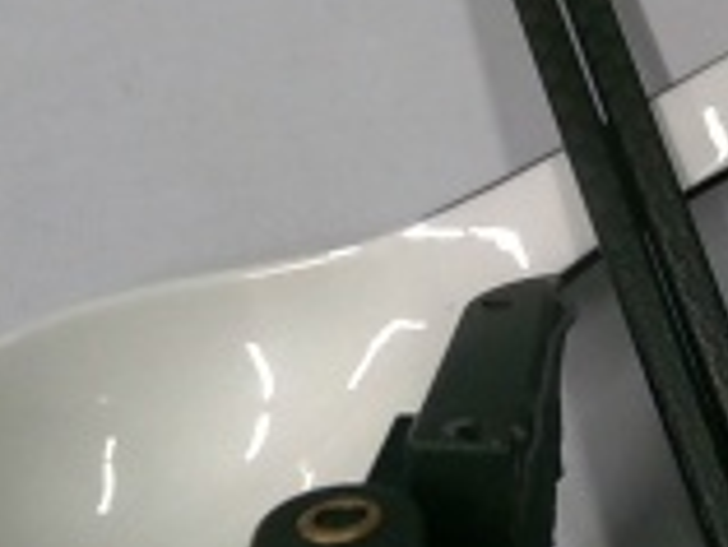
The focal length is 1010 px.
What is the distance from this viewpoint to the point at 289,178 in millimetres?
144

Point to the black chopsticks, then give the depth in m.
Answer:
(646, 261), 0.099 m

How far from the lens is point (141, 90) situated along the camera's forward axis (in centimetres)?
15.7

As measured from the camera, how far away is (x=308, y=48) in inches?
5.96

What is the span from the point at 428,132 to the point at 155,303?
42 millimetres

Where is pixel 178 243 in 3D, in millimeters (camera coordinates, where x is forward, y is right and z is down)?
(145, -24, -4)

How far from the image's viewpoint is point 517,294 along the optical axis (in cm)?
9.5

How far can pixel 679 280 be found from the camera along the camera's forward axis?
0.095 m

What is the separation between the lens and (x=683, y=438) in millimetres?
92

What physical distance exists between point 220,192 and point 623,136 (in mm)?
57

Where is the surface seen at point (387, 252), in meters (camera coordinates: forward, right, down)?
(0.122, 0.003, -0.002)

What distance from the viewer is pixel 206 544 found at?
0.115 m

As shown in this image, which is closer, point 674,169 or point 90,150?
point 674,169

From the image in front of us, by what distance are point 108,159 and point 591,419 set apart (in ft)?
0.256

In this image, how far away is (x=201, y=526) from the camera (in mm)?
116

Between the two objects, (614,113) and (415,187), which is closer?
(614,113)

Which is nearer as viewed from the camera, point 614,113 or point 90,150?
point 614,113

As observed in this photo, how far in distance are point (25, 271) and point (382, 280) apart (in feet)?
0.180
